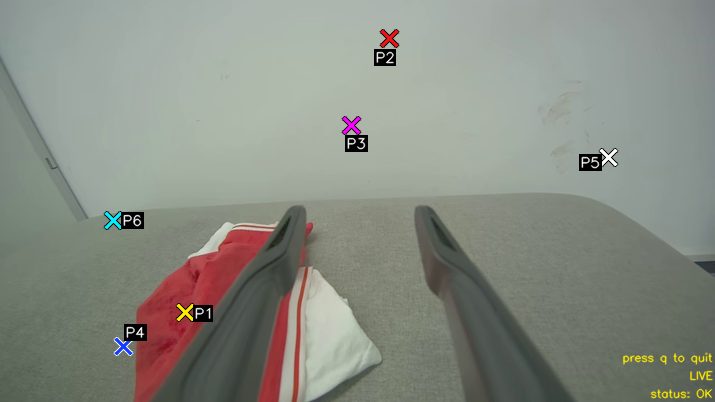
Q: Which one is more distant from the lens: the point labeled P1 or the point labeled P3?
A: The point labeled P3
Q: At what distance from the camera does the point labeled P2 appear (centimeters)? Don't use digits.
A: Fifty-six centimetres
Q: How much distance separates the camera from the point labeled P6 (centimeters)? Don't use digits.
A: Fifty-six centimetres
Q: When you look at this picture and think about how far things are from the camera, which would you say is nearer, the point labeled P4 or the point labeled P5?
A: The point labeled P4
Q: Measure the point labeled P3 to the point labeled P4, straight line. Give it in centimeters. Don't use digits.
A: Fifty-five centimetres
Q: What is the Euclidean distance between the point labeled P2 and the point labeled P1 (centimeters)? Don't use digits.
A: Fifty-eight centimetres
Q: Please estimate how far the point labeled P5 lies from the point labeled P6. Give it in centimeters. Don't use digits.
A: One hundred ten centimetres
